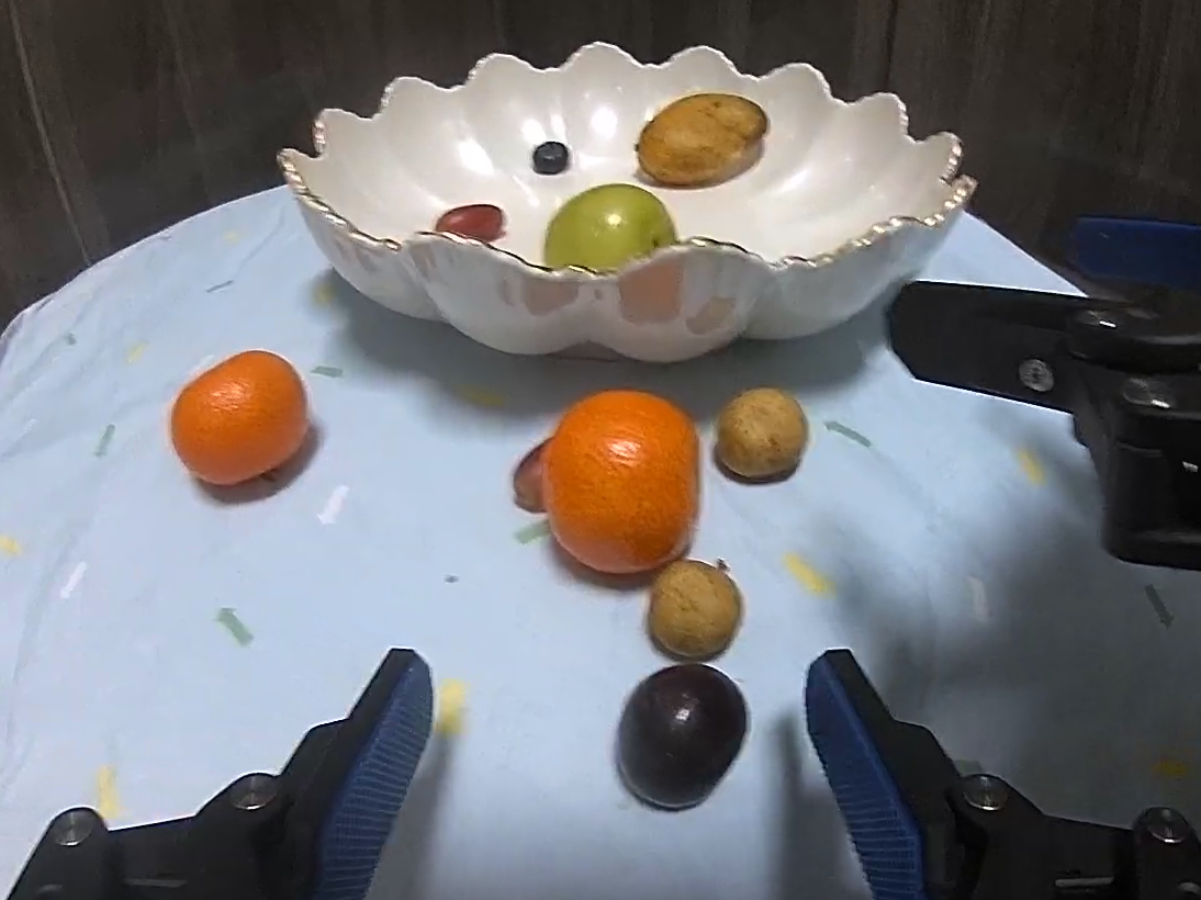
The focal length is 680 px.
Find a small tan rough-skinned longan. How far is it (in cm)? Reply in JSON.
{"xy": [695, 603], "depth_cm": 14.7}
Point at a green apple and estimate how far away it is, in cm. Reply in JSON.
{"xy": [604, 226], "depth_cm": 21.2}
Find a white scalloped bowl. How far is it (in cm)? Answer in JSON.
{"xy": [842, 206], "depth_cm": 29.4}
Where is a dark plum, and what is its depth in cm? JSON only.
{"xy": [683, 722], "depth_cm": 12.3}
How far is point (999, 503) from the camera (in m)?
0.186
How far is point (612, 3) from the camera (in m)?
0.481
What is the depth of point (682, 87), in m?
0.344
